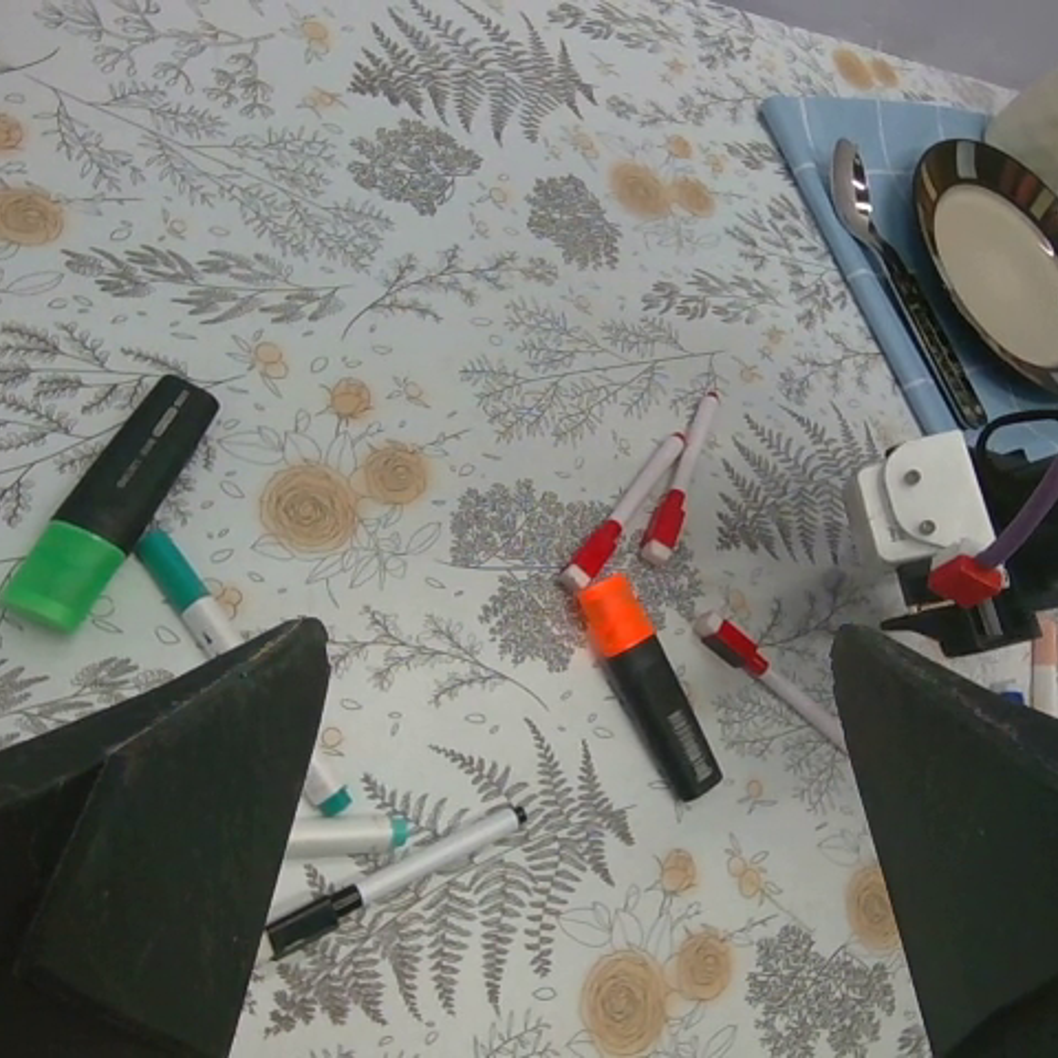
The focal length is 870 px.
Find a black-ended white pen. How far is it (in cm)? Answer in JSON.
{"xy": [307, 924], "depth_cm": 29.3}
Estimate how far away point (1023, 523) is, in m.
0.31
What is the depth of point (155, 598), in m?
0.32
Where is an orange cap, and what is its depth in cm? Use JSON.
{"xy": [616, 618], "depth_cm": 38.5}
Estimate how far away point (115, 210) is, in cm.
35.7
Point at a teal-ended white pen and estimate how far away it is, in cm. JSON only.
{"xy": [159, 556], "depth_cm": 31.3}
